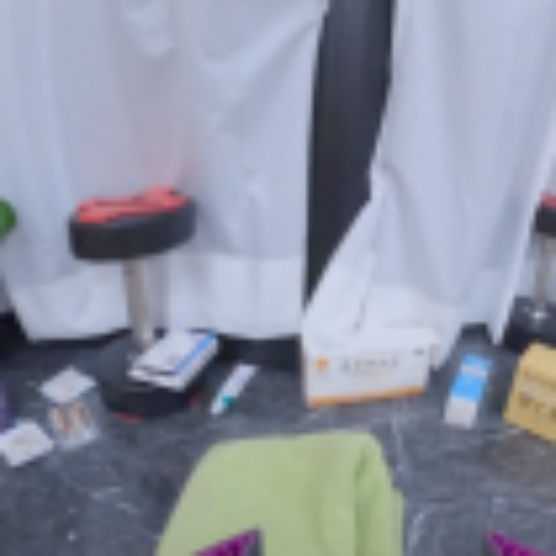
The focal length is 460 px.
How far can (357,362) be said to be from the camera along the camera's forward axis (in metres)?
0.579

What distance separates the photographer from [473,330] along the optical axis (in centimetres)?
77.0

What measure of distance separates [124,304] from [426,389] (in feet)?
1.540

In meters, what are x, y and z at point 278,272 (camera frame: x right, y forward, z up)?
(-0.001, 0.594, 0.007)

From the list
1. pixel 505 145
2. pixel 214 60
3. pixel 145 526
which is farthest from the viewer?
pixel 505 145

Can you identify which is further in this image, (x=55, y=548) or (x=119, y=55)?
(x=119, y=55)

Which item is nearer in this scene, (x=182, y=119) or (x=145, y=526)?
(x=145, y=526)

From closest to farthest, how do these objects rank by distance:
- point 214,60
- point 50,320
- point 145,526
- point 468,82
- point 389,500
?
point 389,500, point 145,526, point 214,60, point 468,82, point 50,320

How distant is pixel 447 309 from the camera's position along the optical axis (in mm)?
604

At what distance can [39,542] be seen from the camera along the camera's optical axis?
1.237 feet

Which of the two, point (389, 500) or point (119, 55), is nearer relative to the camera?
point (389, 500)

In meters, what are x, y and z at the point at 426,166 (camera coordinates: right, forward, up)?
(0.176, 0.545, 0.143)

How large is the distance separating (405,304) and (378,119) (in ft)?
0.835

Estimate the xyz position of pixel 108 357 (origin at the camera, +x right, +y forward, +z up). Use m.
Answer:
(-0.242, 0.615, -0.100)

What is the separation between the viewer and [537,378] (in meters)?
0.496

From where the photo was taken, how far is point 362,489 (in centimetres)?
35.6

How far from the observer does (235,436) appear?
1.770 feet

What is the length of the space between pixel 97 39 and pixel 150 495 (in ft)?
1.713

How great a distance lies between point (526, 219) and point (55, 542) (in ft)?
2.445

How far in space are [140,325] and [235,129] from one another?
0.900ft

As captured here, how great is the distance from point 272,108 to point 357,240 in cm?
20.2

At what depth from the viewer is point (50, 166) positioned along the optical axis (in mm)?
558

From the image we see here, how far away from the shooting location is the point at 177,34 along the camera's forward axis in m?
0.448
